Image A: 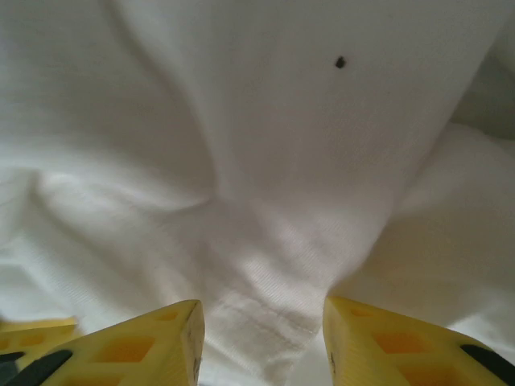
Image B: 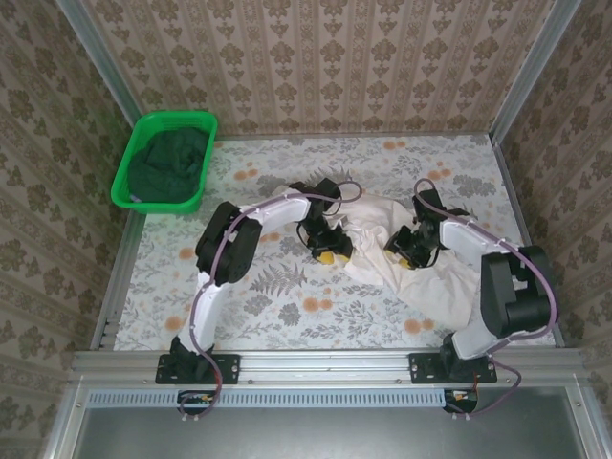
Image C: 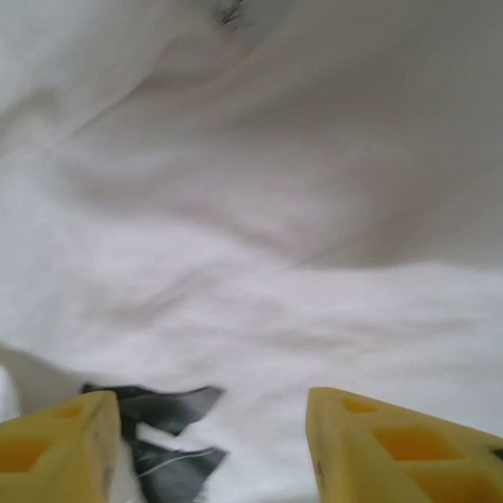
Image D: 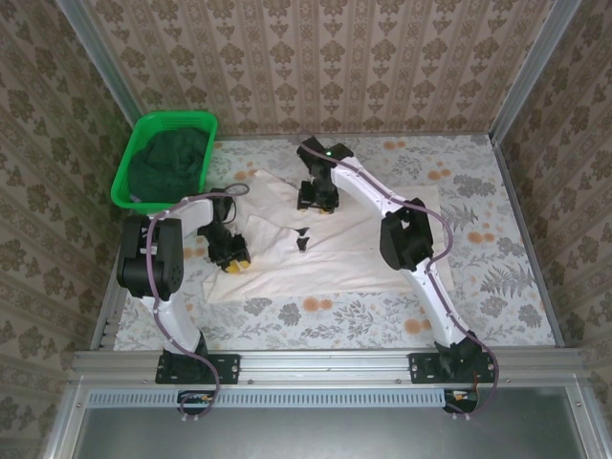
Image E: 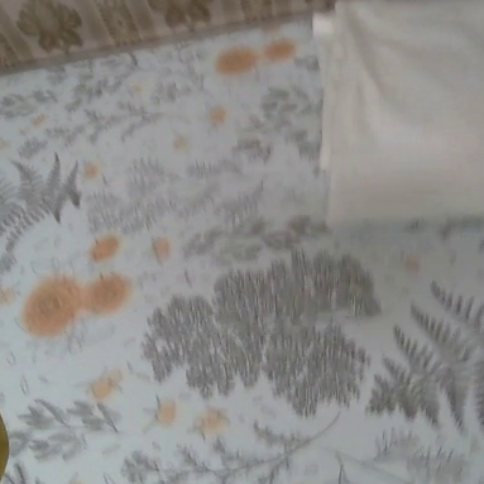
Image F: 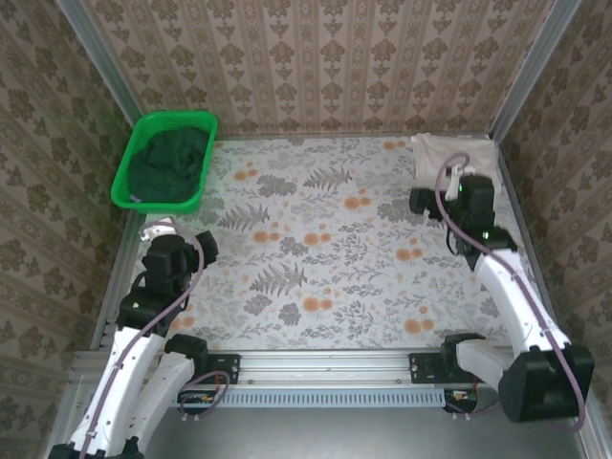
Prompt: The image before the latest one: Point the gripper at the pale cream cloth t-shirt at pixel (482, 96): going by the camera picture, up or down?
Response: Up.

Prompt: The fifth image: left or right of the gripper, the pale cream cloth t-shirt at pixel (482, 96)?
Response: Right.

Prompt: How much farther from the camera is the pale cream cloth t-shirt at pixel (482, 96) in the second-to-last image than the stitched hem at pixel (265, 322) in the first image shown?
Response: 24.4 centimeters.

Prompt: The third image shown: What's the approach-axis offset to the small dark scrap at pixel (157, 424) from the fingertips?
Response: 4.7 centimeters.

